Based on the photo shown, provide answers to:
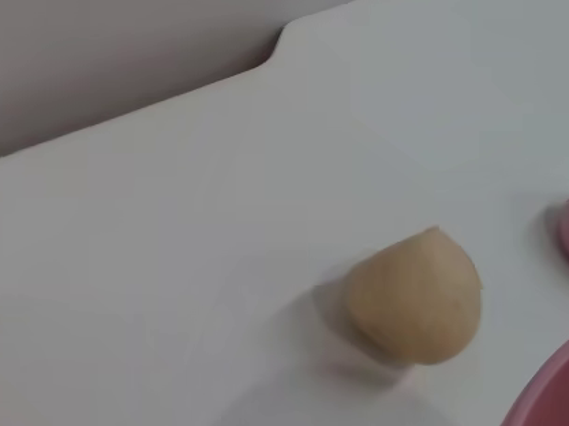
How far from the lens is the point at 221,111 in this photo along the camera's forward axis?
0.426 meters

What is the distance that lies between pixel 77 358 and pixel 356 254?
145mm

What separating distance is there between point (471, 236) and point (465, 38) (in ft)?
0.591

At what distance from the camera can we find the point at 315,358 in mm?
351

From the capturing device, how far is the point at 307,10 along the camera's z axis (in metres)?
0.504

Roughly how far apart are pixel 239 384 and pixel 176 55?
0.189 m

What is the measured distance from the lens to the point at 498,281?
42.1 centimetres

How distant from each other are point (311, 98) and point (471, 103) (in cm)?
11.3

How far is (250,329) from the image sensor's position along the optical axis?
34.7 cm

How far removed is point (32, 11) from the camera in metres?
0.335

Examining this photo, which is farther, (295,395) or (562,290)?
(562,290)

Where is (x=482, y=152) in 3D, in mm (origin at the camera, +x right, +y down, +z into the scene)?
(114, -35, 484)

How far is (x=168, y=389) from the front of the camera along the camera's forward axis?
1.040 feet

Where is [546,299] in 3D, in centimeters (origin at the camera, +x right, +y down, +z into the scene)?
(13.1, 4.3, 42.6)

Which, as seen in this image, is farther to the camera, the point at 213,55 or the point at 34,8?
the point at 213,55

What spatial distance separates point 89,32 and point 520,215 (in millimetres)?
249

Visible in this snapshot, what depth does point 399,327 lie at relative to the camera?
1.098ft

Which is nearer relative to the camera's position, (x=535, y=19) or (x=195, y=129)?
(x=195, y=129)

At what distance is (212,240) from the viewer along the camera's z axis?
370 mm

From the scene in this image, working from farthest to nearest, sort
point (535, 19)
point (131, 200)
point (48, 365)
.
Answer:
point (535, 19) → point (131, 200) → point (48, 365)

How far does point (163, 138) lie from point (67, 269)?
0.092 m

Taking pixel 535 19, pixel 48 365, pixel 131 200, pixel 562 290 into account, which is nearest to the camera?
pixel 48 365

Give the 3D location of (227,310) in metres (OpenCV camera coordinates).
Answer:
(-0.024, 0.041, 0.349)
